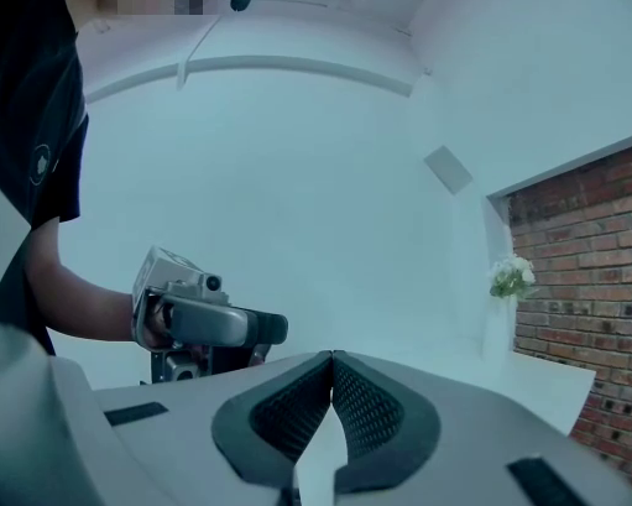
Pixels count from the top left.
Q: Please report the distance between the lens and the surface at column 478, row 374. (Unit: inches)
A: 14.6 in
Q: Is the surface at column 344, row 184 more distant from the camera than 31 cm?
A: yes
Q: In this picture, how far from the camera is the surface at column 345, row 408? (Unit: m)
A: 0.086 m
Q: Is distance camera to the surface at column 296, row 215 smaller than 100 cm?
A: yes
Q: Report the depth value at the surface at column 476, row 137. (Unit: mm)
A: 570 mm
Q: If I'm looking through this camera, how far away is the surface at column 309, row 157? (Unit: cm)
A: 63.9 cm
